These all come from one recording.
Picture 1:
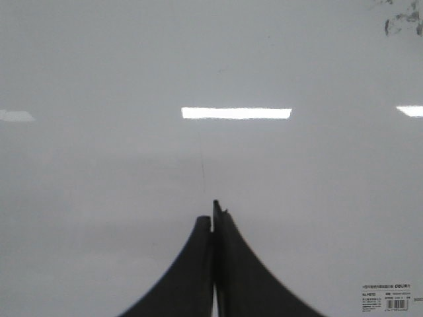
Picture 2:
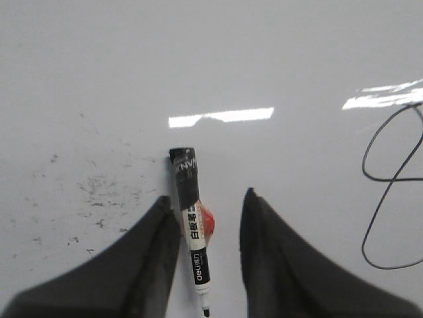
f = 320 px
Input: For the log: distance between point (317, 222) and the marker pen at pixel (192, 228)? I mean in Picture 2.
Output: ~13 centimetres
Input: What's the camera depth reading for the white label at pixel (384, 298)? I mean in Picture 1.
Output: ~31 centimetres
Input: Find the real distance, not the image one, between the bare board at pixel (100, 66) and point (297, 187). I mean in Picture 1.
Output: ~22 centimetres
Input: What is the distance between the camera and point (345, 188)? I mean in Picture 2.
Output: ~32 centimetres
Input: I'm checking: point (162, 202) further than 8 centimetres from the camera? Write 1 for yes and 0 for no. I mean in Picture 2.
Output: 1
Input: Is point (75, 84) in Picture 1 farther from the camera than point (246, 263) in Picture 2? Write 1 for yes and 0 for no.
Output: 1
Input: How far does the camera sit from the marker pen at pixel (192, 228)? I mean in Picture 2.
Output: ~27 centimetres
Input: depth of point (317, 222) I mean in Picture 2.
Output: ~32 centimetres
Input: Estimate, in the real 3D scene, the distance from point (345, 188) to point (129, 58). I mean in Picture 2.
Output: ~24 centimetres
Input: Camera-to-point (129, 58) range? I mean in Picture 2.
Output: ~28 centimetres
